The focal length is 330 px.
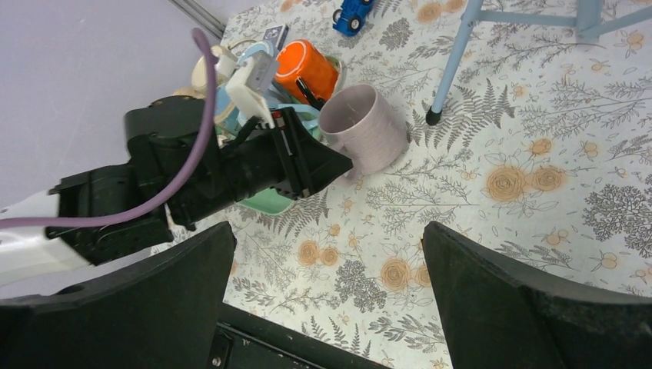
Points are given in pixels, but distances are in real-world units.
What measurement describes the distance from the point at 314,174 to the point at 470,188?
19.3 centimetres

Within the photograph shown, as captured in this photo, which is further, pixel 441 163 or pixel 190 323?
pixel 441 163

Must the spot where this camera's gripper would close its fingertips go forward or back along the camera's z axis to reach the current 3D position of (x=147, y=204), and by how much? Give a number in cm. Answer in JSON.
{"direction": "forward", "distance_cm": 12.2}

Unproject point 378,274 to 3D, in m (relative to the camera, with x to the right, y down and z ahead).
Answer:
(0.065, 0.114, 0.438)

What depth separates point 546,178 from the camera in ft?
1.191

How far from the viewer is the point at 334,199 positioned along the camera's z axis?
518 mm

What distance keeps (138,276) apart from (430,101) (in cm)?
46.1

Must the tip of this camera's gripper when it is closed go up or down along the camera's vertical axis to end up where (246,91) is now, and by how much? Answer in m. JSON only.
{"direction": "up", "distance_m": 0.111}

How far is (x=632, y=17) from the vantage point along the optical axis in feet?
1.037

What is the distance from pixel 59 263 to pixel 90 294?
11.09 inches

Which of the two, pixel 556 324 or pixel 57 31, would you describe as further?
pixel 57 31

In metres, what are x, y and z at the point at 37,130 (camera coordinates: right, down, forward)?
(-0.572, -0.114, 0.644)

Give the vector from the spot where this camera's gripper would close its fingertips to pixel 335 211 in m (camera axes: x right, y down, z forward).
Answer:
(0.011, 0.018, 0.360)

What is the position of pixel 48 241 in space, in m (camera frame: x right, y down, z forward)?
(-0.227, 0.043, 0.266)

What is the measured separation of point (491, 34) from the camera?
45.4cm

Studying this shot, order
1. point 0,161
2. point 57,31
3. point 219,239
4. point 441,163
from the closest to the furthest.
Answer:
point 219,239 < point 441,163 < point 0,161 < point 57,31

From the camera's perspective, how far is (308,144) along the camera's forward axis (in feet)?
1.211

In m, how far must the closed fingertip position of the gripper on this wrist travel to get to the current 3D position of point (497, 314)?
0.080

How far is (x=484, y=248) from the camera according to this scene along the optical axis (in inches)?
4.21

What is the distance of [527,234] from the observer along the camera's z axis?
0.357 metres

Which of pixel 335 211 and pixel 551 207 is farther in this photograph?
pixel 335 211

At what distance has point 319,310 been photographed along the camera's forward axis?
47.1cm

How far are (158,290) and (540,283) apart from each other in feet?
0.310

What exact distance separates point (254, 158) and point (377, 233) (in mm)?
208

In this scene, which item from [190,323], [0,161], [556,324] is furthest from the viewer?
[0,161]

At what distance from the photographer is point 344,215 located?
1.636 feet

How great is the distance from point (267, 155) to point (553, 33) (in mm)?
382
